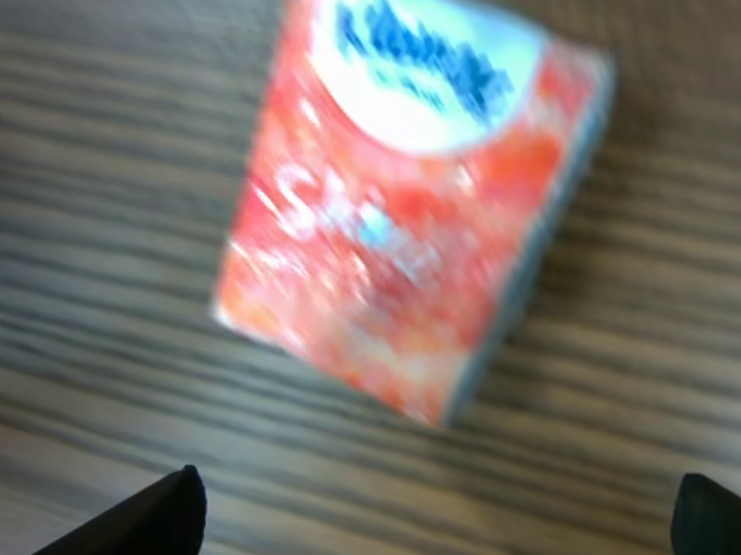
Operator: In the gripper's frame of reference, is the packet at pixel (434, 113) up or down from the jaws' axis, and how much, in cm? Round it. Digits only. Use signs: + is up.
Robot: 6
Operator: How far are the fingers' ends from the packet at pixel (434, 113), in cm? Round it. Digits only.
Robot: 6
